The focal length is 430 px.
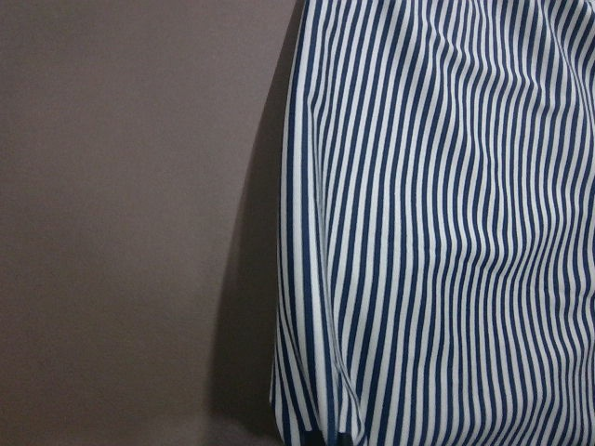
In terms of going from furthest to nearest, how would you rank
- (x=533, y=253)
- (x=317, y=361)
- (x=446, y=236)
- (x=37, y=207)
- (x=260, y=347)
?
1. (x=533, y=253)
2. (x=446, y=236)
3. (x=260, y=347)
4. (x=37, y=207)
5. (x=317, y=361)

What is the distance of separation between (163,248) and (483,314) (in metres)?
0.170

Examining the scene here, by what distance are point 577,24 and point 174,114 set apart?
264 millimetres

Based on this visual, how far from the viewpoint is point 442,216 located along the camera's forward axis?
22.8cm

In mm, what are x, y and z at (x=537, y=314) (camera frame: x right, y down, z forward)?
(137, 51, 247)

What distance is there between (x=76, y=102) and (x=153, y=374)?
4.58 inches

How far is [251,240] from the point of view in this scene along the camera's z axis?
197mm

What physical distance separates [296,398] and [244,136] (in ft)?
0.385

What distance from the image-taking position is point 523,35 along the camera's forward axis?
0.272 m

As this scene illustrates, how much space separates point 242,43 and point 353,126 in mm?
69

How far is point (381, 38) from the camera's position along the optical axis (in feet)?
0.763

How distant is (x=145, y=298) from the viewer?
0.580 feet

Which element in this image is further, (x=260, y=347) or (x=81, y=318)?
(x=260, y=347)

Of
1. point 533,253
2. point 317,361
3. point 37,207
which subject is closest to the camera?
point 317,361

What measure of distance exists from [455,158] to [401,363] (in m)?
0.114

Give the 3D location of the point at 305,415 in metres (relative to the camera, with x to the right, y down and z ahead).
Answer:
(0.003, 0.067, 0.152)

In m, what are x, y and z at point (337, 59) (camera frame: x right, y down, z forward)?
(0.020, -0.085, 0.222)

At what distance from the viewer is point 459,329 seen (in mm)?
227

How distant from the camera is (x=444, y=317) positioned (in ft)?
0.733

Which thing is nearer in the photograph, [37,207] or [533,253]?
[37,207]

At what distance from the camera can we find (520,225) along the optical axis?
0.804 feet

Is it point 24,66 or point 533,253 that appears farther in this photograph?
point 533,253

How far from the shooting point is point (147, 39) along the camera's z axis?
19.4 centimetres
